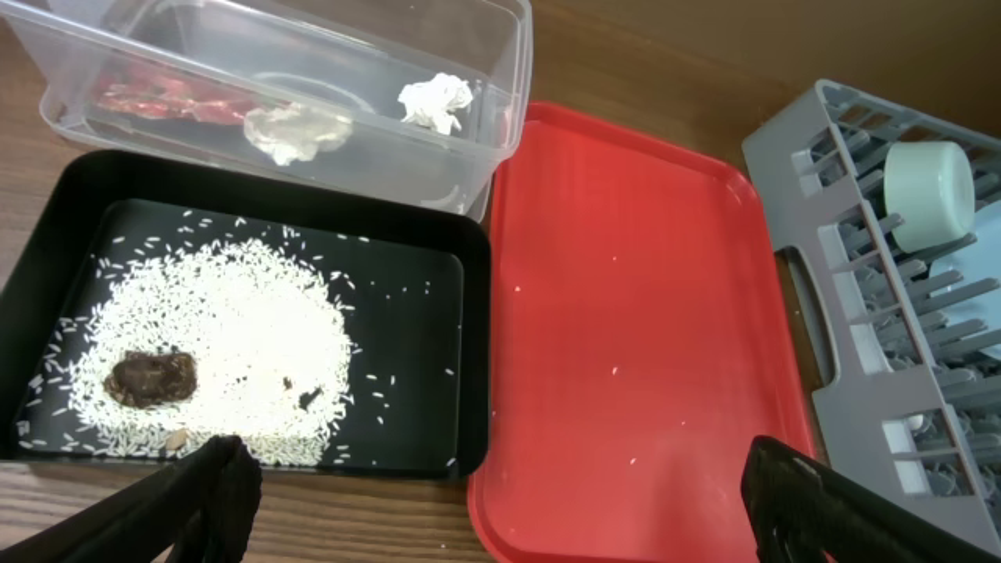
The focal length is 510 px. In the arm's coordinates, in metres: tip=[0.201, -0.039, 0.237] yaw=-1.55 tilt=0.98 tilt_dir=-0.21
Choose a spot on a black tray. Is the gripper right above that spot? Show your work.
Black tray: at (122, 196)
Spot straight below the gripper: (365, 520)
Offset right in the picture: about -0.187 m
Offset up in the picture: about 0.193 m
Picture right, in the arm's axes = (cos(yaw), sin(yaw)) = (cos(-1.55), sin(-1.55)) = (0.021, -1.000)
Picture up, in the arm's axes = (-sin(yaw), cos(yaw)) = (1.000, 0.021)
Move = offset right * picture right + offset up * picture up = -0.187 * (0.021, -1.000) + 0.193 * (1.000, 0.021) = (0.189, 0.191) m
New position = tip + move = (0.201, -0.039) + (0.189, 0.191) = (0.390, 0.152) m
Length of the move = sqrt(0.189^2 + 0.191^2) = 0.269 m
Lined up (within 0.02 m)? 0.269 >= 0.02, so no
